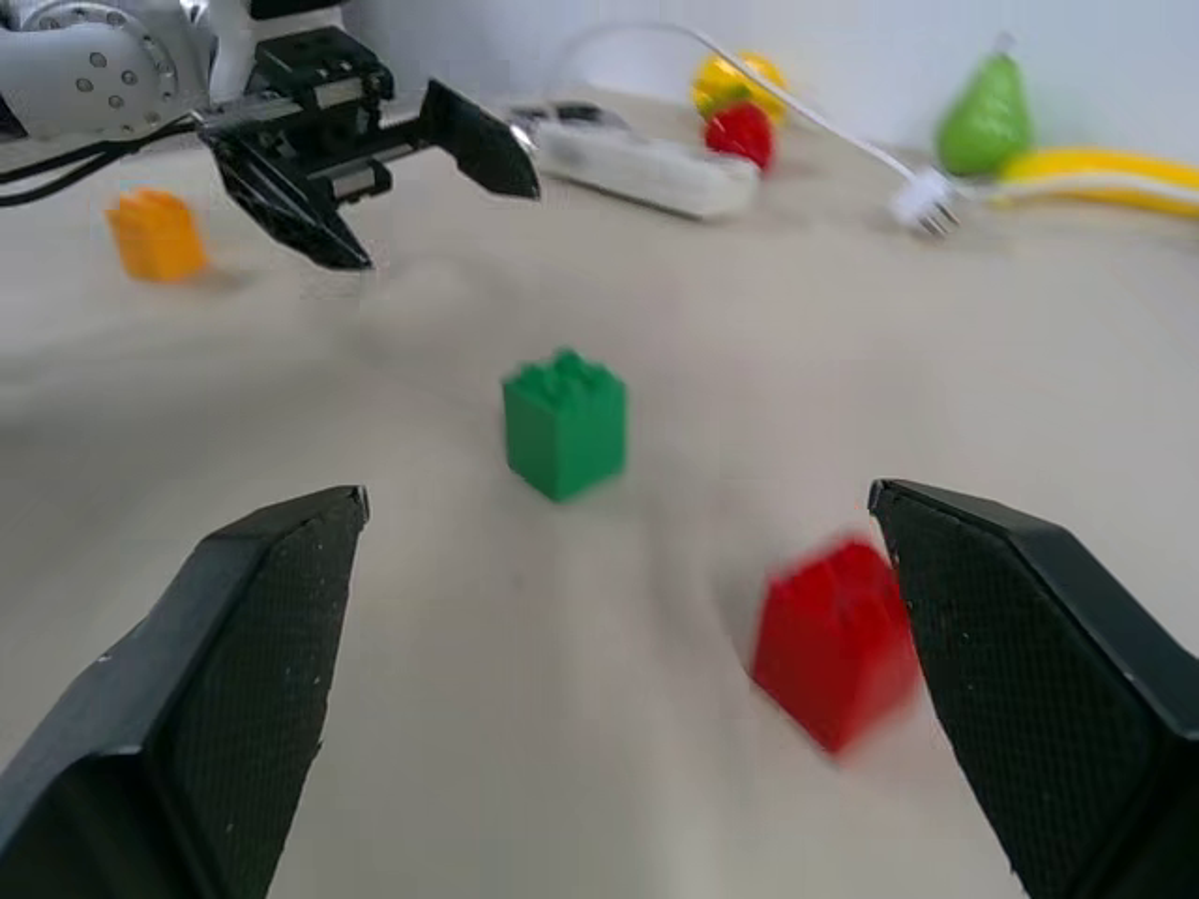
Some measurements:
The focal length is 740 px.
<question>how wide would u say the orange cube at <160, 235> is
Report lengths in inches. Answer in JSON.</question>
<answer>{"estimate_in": 1.8}</answer>
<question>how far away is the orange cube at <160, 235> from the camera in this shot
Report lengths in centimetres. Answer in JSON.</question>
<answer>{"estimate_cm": 40.6}</answer>
